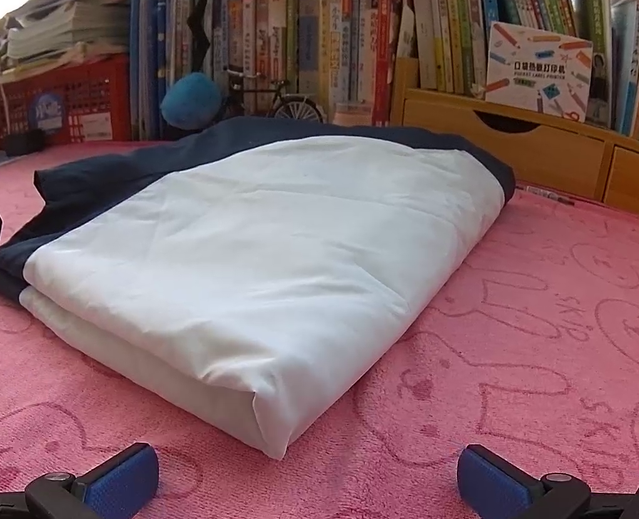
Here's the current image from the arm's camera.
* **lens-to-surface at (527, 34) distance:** 428 millimeters
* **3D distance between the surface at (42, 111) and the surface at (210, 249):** 638 millimeters
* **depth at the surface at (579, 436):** 164 millimeters
